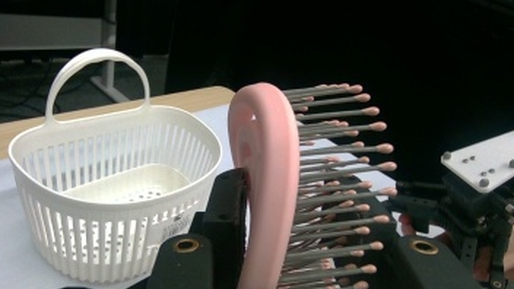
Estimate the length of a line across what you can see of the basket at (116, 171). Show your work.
Physical span ≈ 16.4 cm
Edge pixels: (36, 247), (164, 105)
Span in the image = √((164 − 36)² + (247 − 105)²) = 191 px
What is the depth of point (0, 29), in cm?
130.8
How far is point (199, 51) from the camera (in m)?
1.58
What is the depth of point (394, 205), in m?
0.35
